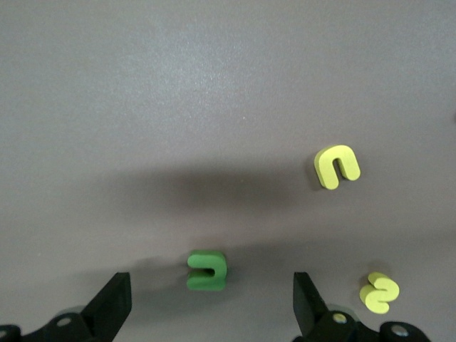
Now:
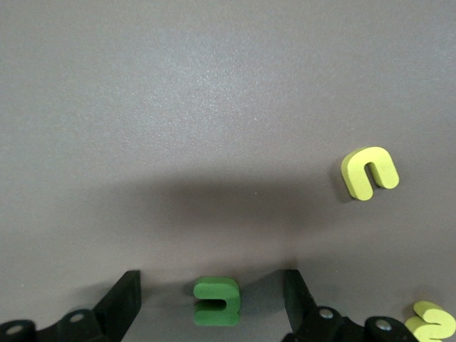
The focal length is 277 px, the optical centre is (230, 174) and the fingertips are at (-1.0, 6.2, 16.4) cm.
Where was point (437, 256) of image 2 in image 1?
[389, 236]
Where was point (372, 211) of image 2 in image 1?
[337, 198]
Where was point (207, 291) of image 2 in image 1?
[199, 261]
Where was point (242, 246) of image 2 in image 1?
[229, 225]
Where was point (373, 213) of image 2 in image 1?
[339, 200]
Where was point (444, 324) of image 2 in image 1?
[390, 290]
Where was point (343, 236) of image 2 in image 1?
[314, 219]
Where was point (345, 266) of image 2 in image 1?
[315, 243]
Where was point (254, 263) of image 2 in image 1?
[239, 239]
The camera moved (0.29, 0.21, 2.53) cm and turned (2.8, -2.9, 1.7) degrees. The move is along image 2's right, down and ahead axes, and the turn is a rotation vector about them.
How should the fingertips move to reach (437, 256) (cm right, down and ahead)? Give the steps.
In image 1: (389, 236)
Lens distortion: small
Corrected for the turn = (389, 236) rotated by (-2.8, 2.9, -1.7) degrees = (412, 247)
Shift in x = 412 - 437 = -25 px
Pixels from centre = 412 - 230 = 182 px
Depth = (focal length × move right - pixels from centre × move ahead) / shift = (277 × 0.29 - 182 × 2.53) / (-25) = (80.33 - 460.46) / (-25) = -380.13 / (-25) = 15.2 cm
Right of the camera ≈ 11.5 cm
Down from the camera ≈ 4.6 cm
Offset = (right, down, depth) - fingertips = (11.5, 4.6, 15.2) - (-1.0, 6.2, 16.4) = (12.5, -1.6, -1.2) cm
Would closing now pinch that exact spot? no
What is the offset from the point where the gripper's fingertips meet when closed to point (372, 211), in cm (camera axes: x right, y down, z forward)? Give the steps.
In image 1: (337, 198)
Lens distortion: small
Corrected for the turn = (337, 198) rotated by (-2.8, 2.9, -1.7) degrees = (355, 209)
Shift in x = 355 - 372 = -17 px
Pixels from centre = 355 - 230 = 125 px
Depth = (focal length × move right - pixels from centre × move ahead) / shift = (277 × 0.29 - 125 × 2.53) / (-17) = (80.33 - 316.25) / (-17) = -235.92 / (-17) = 13.9 cm
Right of the camera = (x - centre x) × depth / focal length = (372 - 230) × 13.9 / 277 = 7.1 cm
Down from the camera = (y - centre y) × depth / focal length = (211 - 174) × 13.9 / 277 = 1.9 cm
Offset = (right, down, depth) - fingertips = (7.1, 1.9, 13.9) - (-1.0, 6.2, 16.4) = (8.1, -4.3, -2.5) cm
Would closing now pinch that exact spot? no
